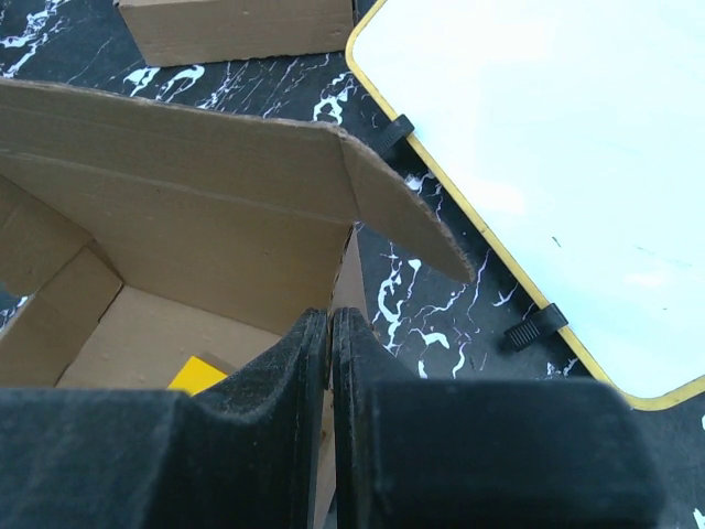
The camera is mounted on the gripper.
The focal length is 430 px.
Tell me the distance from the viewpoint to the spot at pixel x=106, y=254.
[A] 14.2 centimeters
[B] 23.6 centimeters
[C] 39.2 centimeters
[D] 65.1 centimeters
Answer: B
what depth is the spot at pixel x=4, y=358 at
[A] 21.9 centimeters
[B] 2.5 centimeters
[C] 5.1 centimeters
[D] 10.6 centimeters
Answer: A
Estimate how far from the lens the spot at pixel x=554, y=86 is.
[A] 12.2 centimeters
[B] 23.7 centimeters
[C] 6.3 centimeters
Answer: B
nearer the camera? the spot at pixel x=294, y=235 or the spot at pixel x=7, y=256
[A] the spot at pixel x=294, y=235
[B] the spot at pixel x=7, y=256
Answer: A
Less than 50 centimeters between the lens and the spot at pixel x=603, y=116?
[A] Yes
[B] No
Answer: A
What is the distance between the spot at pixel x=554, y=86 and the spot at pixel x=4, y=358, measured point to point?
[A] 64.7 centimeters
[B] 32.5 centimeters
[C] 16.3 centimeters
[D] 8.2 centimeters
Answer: B
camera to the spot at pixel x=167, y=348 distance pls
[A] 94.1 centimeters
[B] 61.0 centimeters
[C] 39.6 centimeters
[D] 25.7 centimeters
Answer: D
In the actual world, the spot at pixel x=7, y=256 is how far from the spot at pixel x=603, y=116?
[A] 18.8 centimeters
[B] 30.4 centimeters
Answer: B
